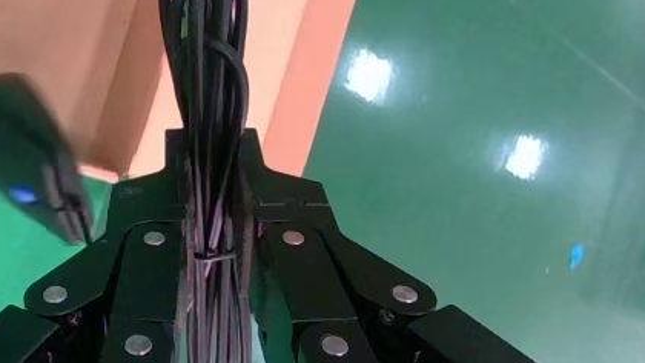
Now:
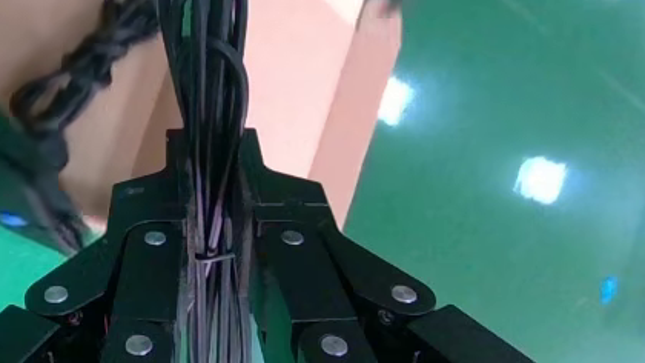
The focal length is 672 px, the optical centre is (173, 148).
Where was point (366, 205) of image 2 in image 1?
[324, 162]
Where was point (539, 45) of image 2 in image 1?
[507, 14]
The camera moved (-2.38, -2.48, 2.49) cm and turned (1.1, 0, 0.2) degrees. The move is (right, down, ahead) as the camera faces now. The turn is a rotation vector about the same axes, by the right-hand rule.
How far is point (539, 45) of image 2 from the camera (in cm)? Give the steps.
Same point in image 1: (507, 14)
Lens distortion: small
With the camera's turn undone = (507, 14) rotated by (-1.1, 0, -0.2) degrees = (505, 26)
Disparity in x = 505 - 539 = -34 px
Pixels from centre = 505 - 173 = 332 px
Depth = (focal length × move right - pixels from centre × move ahead) / disparity = (672 × (-2.38) - 332 × 2.49) / (-34) = (-1599.36 - 826.68) / (-34) = -2426.04 / (-34) = 71.4 cm
